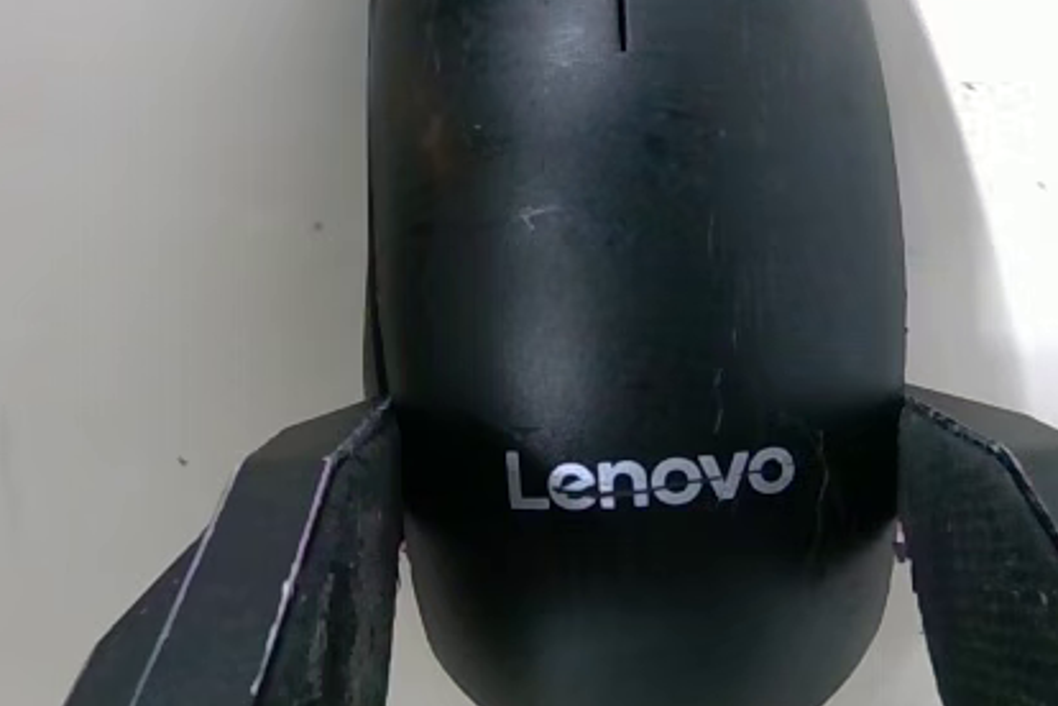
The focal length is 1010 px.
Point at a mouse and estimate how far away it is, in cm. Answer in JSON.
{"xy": [637, 303], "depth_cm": 8.9}
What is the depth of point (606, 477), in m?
0.09
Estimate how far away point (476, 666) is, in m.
0.10
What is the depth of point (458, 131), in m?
0.10
